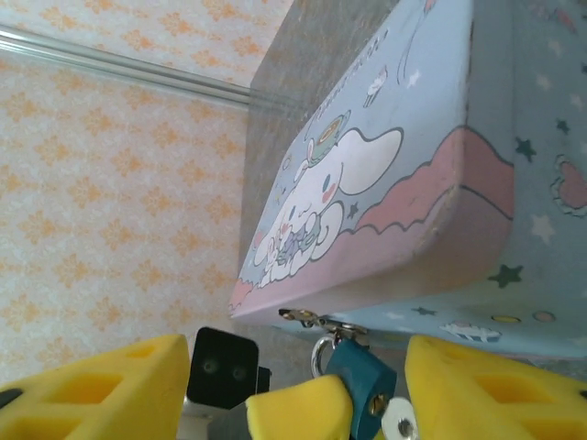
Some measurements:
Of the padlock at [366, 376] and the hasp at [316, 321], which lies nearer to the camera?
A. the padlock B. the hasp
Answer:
A. the padlock
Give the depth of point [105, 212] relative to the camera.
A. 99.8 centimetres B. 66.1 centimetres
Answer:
B. 66.1 centimetres
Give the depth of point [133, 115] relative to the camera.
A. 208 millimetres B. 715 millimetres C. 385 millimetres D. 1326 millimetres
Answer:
B. 715 millimetres
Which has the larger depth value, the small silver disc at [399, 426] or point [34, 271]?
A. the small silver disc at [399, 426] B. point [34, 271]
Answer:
B. point [34, 271]
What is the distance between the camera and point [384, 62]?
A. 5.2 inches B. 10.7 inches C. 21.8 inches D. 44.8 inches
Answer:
A. 5.2 inches
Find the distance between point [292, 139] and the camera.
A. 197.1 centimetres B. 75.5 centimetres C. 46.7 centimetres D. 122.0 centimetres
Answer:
C. 46.7 centimetres
